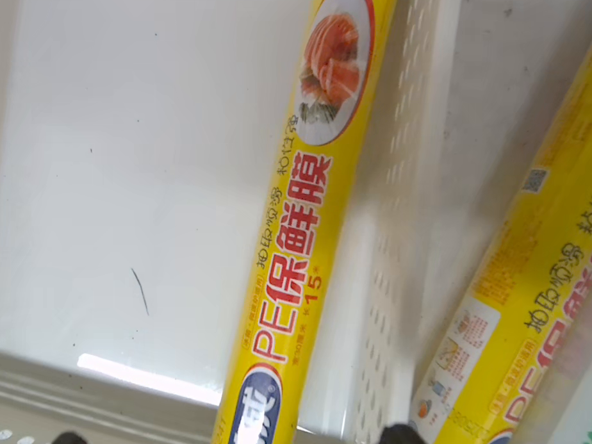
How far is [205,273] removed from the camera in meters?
0.24

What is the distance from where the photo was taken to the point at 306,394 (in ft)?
0.79

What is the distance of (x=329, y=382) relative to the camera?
240mm

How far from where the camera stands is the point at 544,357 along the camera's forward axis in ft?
0.67

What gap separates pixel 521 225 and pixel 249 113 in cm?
14.0

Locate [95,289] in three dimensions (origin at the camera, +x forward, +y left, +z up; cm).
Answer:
(24.2, 12.0, -3.8)

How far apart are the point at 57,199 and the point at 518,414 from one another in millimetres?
258

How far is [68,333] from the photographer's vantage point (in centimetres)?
24.3

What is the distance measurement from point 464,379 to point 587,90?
12.8cm

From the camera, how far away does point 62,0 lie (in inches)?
9.52

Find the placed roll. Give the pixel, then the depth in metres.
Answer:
(313, 197), 0.202 metres

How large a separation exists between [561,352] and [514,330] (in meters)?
0.03

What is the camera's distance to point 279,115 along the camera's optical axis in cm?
23.9

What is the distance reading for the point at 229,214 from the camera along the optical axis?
0.787 feet

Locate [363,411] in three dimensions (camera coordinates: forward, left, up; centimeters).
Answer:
(20.7, -2.9, -8.0)
